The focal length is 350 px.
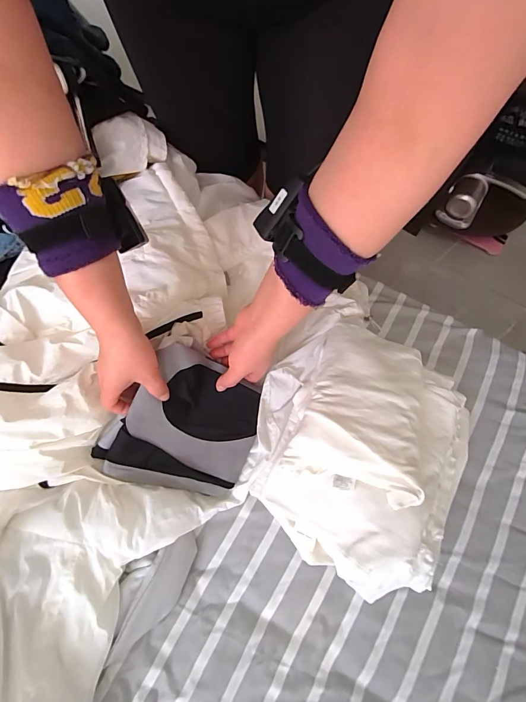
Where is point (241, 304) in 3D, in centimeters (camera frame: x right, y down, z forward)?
(-3.3, -7.1, 54.9)

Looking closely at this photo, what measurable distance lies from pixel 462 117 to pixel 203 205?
0.394 m

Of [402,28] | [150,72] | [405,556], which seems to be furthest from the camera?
[150,72]

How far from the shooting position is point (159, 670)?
1.360 feet

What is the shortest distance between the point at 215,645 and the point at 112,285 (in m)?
0.432

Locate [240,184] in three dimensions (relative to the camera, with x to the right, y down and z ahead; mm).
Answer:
(-36, -270, 573)

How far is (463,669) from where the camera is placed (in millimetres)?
414

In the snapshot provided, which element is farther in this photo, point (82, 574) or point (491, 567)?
point (491, 567)

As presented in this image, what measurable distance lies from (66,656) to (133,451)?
220 mm

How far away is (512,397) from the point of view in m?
0.545

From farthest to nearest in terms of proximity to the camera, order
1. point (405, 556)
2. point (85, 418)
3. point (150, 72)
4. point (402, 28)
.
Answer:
1. point (150, 72)
2. point (85, 418)
3. point (405, 556)
4. point (402, 28)

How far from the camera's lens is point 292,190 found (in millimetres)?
346

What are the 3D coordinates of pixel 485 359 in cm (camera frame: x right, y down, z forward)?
(36.3, 1.4, 57.7)

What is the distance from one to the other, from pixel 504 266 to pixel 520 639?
1.200 metres

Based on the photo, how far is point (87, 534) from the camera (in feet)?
1.350

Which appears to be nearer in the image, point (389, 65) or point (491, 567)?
point (389, 65)

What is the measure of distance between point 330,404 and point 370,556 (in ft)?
0.542

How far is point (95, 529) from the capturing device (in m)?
0.412

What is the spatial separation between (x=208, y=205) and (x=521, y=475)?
1.974ft

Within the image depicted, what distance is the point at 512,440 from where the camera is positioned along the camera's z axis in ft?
1.688

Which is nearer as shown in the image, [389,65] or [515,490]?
[389,65]

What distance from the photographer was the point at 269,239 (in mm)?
374

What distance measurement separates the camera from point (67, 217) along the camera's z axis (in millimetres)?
298
